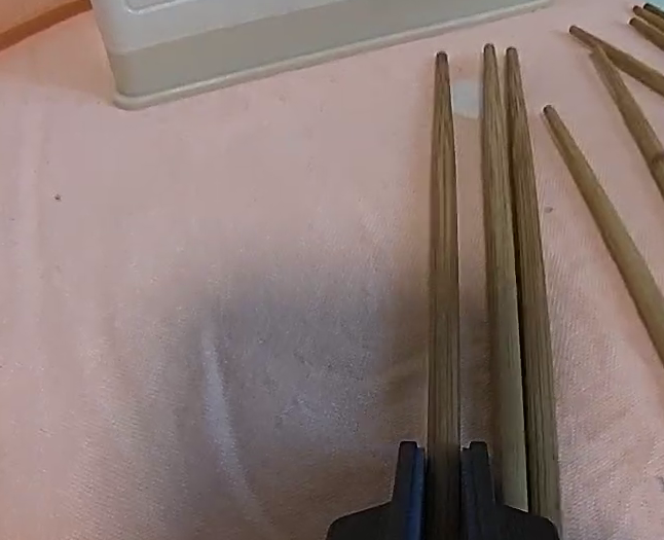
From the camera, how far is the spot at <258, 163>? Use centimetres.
19.6 cm
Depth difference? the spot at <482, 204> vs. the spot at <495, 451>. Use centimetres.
4.7 cm
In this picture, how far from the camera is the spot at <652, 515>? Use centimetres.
11.5 cm
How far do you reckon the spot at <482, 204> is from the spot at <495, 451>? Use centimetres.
7.5 cm
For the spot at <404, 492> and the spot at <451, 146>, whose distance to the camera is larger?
the spot at <451, 146>
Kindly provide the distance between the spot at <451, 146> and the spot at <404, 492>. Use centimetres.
12.2 cm
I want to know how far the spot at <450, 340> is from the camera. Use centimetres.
14.7 cm
